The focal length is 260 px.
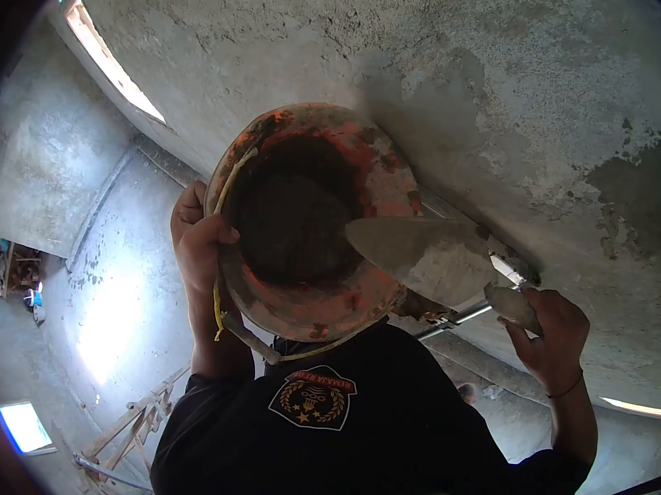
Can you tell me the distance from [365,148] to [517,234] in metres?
0.28

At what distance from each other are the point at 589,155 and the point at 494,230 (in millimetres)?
243

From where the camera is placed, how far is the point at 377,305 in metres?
0.34

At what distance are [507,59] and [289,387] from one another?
36.9cm

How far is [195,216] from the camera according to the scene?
0.23 meters

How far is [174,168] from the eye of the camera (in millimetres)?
2198

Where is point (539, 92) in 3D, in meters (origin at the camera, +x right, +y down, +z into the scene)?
(0.170, -0.132, 0.126)

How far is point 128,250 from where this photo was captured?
2.08 metres

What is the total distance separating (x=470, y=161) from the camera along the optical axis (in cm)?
27.1

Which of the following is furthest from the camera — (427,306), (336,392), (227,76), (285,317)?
(427,306)

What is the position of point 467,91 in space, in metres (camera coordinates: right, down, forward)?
(0.129, -0.153, 0.186)

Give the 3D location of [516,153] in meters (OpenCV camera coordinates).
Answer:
(0.196, -0.103, 0.206)

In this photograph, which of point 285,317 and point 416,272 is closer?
point 416,272

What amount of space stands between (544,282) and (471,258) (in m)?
0.30

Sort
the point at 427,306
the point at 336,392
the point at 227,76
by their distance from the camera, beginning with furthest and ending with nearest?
the point at 427,306, the point at 227,76, the point at 336,392

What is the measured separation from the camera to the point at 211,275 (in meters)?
0.22

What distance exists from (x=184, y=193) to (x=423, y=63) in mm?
269

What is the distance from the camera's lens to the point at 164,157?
2.10m

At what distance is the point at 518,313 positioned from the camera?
21.3 cm

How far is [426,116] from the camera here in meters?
0.26

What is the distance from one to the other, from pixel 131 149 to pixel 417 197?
10.461ft

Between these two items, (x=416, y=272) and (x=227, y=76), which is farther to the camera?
(x=227, y=76)
